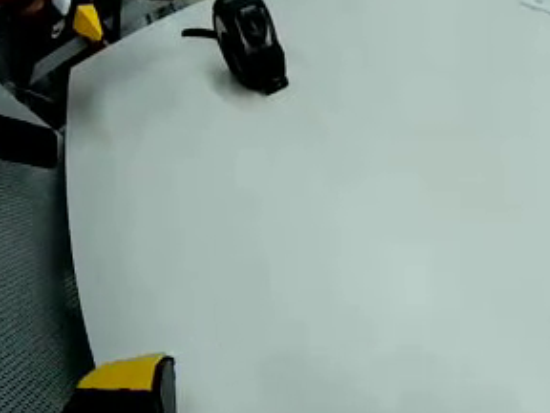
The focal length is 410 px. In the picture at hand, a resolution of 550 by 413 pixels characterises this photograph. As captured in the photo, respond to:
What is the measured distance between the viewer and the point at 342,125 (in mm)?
306

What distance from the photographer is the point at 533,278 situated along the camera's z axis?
7.08 inches

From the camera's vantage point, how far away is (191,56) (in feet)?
1.559

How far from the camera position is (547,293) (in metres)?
0.171

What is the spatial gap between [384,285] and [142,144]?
0.258m

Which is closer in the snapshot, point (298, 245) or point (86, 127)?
point (298, 245)

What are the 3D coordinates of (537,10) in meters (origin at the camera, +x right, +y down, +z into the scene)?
(0.320, -0.251, 0.388)

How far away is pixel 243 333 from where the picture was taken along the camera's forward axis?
21.0cm

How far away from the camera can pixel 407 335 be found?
184 millimetres

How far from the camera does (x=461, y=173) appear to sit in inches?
9.57

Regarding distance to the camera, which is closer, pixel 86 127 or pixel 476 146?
pixel 476 146

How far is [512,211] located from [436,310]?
0.083 metres

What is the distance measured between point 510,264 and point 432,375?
0.252 ft

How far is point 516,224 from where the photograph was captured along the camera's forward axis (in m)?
0.205

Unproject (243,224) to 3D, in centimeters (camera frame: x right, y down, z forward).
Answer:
(-2.1, 1.2, 26.3)

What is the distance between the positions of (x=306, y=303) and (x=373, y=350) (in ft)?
0.147

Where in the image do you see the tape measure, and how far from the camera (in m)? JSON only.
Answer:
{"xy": [249, 37], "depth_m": 0.348}

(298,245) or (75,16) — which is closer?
(298,245)
